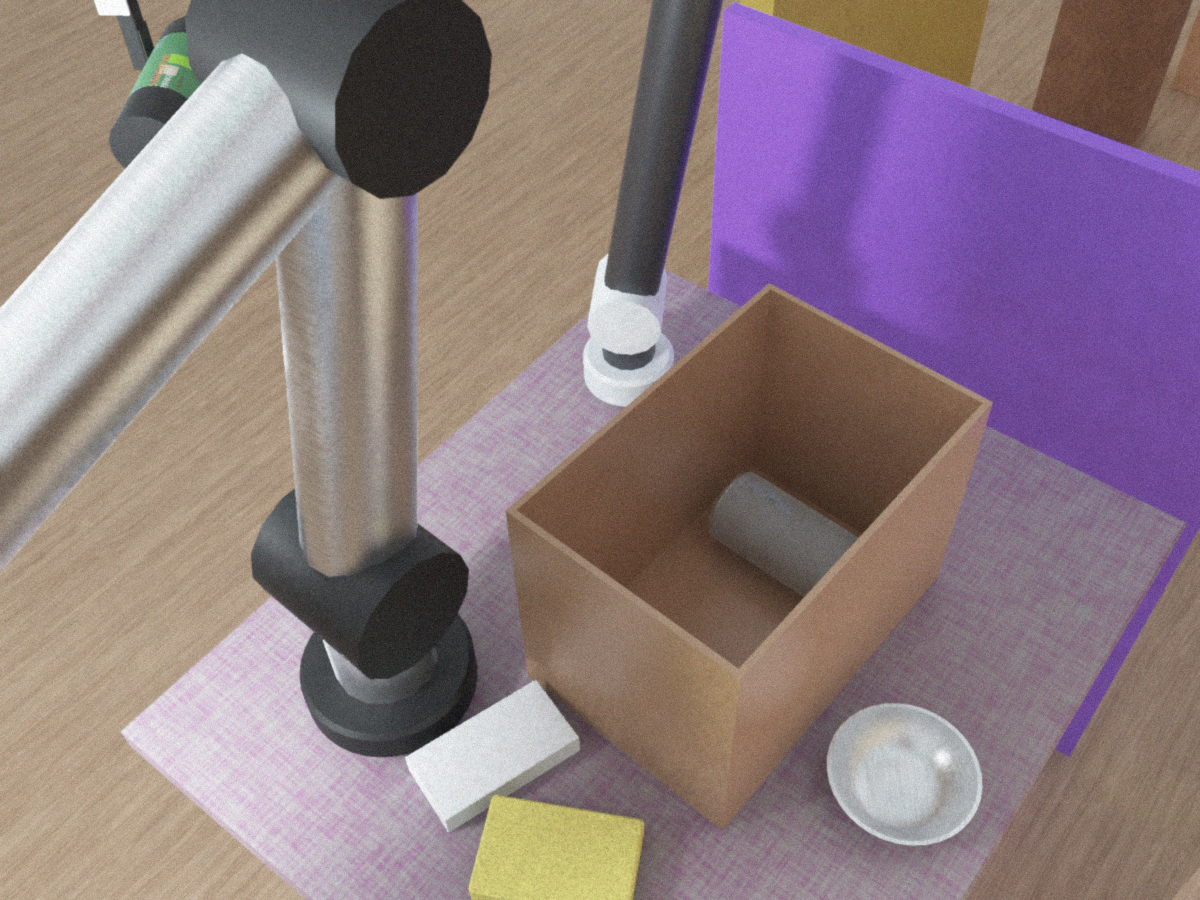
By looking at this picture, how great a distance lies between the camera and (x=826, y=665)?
0.911 m

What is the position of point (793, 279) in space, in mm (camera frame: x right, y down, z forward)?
(222, -196, 1424)

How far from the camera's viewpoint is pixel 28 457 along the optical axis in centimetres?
58.5

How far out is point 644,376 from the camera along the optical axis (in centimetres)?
117.8

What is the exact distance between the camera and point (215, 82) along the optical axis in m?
0.603

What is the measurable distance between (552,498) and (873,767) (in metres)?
0.327

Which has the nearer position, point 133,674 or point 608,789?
point 608,789

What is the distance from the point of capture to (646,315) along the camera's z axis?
111.2 cm

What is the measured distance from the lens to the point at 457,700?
96.1 cm

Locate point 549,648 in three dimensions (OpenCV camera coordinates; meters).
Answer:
(-0.038, 0.151, 0.940)

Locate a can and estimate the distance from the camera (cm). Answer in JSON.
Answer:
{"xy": [777, 532], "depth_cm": 101.9}

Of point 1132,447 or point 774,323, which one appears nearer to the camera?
point 774,323

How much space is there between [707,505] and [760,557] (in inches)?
3.79

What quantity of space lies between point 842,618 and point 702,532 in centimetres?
23.9

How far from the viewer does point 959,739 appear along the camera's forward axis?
93.1 centimetres

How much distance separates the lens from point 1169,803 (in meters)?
1.619

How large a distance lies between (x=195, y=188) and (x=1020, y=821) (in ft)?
4.582

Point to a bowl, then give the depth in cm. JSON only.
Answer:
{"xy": [904, 774], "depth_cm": 94.2}

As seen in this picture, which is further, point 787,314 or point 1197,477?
point 1197,477
